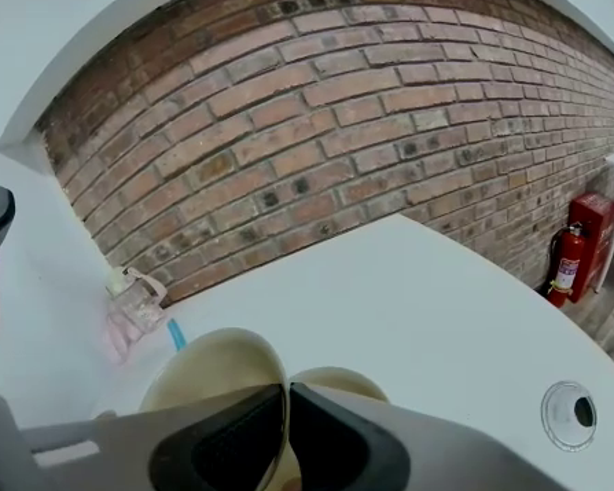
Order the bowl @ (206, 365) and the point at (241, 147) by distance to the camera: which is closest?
The bowl @ (206, 365) is closer to the camera.
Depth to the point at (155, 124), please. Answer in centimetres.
38.2 centimetres.
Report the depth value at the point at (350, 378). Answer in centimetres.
It's about 14.7 centimetres away.
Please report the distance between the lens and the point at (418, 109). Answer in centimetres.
Looks like 46.1 centimetres.
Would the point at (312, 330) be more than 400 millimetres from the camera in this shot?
Nope
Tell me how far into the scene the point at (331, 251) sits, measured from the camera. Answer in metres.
I'd say 0.479 metres.
